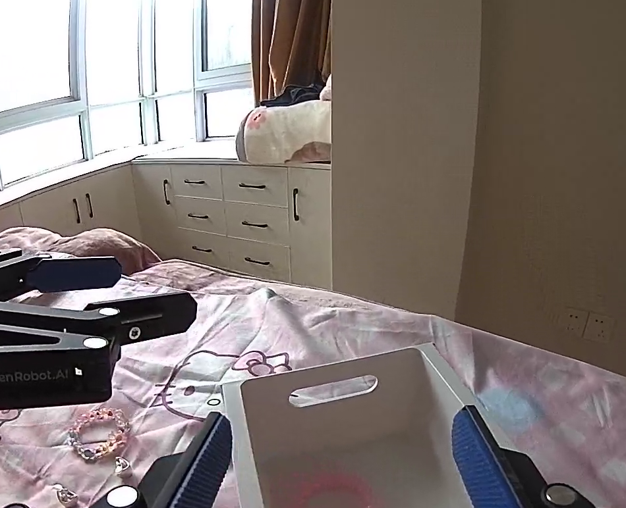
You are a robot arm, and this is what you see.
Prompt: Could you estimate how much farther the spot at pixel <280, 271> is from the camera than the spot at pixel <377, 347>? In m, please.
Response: The gap is 1.27 metres.

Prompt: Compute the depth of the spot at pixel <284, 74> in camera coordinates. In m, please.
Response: That's 1.85 metres.

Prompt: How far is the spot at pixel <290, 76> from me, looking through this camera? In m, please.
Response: It's about 1.83 metres away.

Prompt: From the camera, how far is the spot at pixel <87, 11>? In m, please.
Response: 2.08 metres or so.

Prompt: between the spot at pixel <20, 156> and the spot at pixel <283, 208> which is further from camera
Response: the spot at pixel <20, 156>

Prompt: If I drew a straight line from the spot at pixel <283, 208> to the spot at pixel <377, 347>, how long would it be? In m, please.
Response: Approximately 1.20 metres.

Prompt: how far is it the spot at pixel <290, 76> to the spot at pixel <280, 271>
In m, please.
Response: Estimated: 0.94 metres.

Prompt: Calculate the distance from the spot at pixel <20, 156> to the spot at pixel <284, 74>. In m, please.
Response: Approximately 1.69 metres.

